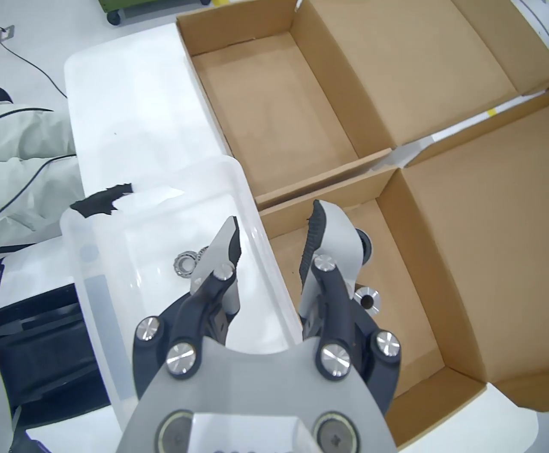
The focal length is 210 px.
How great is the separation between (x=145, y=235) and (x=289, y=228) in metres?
0.210

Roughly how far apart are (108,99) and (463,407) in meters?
0.683

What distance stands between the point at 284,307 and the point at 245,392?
16.2cm

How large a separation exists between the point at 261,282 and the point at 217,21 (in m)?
0.414

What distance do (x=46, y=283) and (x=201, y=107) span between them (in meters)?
0.578

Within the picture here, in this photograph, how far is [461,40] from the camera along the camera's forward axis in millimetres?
255

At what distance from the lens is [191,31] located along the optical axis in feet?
1.018

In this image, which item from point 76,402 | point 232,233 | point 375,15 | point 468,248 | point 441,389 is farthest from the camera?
point 76,402

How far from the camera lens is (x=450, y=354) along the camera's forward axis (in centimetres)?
27.2

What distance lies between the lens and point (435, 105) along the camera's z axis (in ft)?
0.871

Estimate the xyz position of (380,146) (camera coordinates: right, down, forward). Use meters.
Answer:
(0.162, -0.100, 0.292)

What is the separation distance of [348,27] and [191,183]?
331 mm

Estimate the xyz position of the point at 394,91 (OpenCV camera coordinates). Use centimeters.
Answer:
(17.6, -17.5, 27.7)

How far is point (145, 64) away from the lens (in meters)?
0.346

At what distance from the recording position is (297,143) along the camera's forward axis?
0.335 m

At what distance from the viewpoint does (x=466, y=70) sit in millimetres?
255

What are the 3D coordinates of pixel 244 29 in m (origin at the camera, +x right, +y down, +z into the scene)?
(-0.043, -0.322, 0.339)

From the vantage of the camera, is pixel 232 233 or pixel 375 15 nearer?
pixel 232 233

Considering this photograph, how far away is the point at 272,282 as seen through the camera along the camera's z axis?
21.0cm

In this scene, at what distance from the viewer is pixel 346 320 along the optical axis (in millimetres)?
67

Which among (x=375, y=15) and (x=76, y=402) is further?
(x=76, y=402)

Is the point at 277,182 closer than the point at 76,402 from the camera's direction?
Yes

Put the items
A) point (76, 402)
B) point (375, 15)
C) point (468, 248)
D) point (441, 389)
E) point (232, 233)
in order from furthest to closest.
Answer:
point (76, 402) > point (375, 15) > point (441, 389) > point (468, 248) > point (232, 233)
